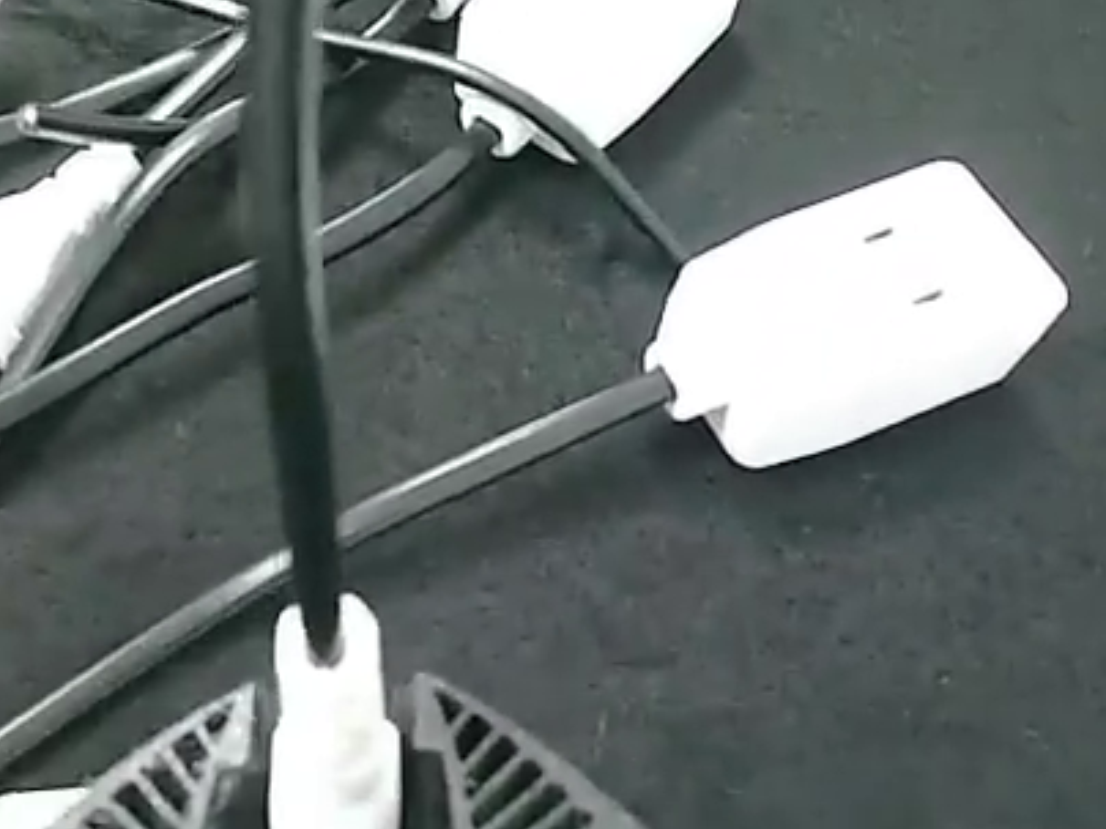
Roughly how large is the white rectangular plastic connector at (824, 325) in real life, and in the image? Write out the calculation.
True size ≈ 5.4 cm
Edge pixels: (674, 387), (1031, 242)
Size in pixels = √((1031 - 674)² + (387 - 242)²) = 385 px
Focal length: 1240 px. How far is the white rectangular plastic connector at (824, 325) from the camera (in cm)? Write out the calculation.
Distance from the camera = focal length · true size / size in pixels = 1240 · 5.4 / 385 = 17.4 cm
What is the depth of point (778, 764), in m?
0.161
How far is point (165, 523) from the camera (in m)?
0.174
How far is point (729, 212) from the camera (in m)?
0.200
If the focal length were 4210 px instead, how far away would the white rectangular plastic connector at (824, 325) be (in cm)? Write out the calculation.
Distance from the camera = focal length · true size / size in pixels = 4210 · 5.4 / 385 = 59.0 cm
